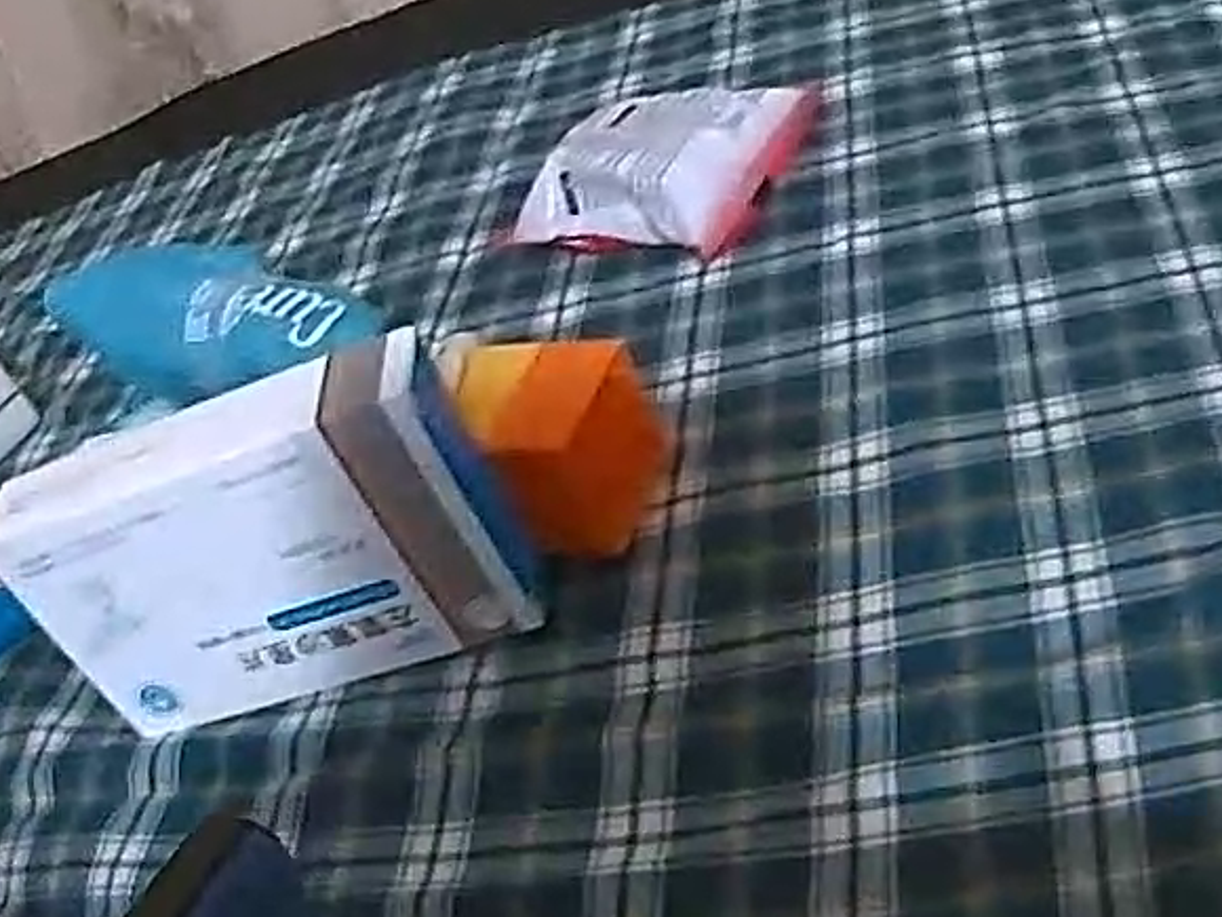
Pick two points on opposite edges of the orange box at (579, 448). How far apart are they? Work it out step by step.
Physical span ≈ 4.8 cm
Edges: (517, 342), (634, 542)
Span in the image = √((634 - 517)² + (542 - 342)²) = 232 px
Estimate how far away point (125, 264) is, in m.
0.278
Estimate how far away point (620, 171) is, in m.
0.322
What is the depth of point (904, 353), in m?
0.280
